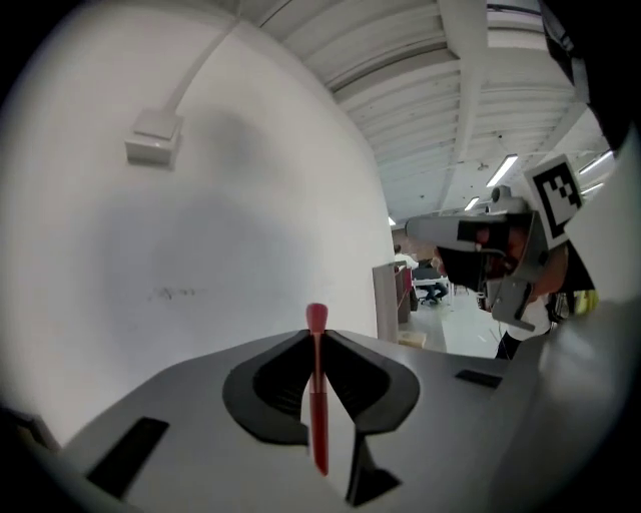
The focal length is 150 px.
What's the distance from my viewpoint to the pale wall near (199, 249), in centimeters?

22.6 cm

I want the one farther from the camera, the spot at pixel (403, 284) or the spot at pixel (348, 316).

the spot at pixel (403, 284)

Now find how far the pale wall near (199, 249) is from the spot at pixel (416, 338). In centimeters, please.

129.2 cm

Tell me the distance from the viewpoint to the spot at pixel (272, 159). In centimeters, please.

37.9 cm

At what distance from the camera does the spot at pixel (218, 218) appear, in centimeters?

25.8 cm

